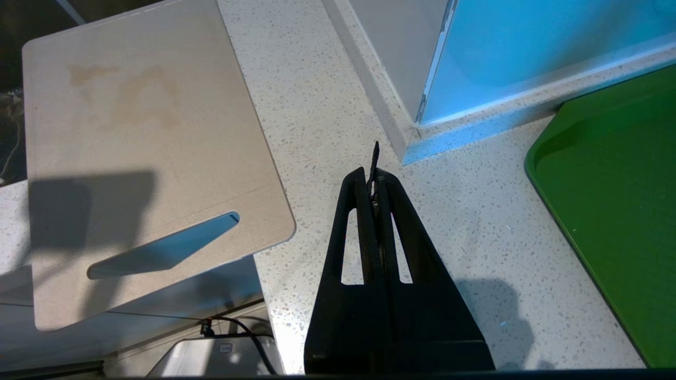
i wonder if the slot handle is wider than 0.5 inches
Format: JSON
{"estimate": true}
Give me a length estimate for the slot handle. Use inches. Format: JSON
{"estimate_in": 5.4}
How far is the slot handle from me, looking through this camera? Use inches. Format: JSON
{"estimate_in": 13.1}
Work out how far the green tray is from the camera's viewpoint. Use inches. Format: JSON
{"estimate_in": 13.0}
